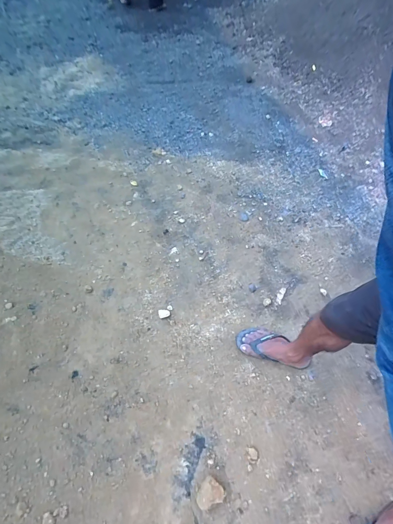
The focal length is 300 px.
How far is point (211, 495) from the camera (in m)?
0.840
